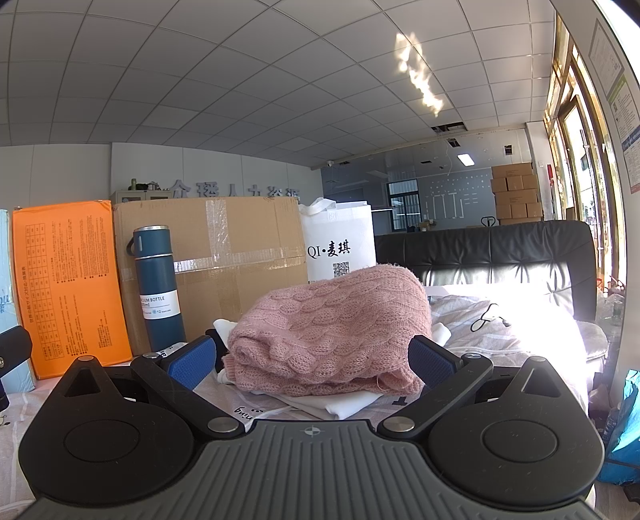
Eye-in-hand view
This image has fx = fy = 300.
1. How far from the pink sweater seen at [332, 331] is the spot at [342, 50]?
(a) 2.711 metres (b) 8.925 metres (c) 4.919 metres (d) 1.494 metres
a
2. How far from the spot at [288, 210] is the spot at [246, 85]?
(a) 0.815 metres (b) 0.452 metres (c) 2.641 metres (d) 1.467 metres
c
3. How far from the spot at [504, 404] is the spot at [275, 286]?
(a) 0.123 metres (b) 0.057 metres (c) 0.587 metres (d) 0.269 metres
c
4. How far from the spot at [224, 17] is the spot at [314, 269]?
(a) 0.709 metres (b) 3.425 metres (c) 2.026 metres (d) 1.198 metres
c
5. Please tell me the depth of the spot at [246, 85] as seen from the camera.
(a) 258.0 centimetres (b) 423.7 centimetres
a
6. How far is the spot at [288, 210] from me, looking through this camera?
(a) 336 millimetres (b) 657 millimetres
b
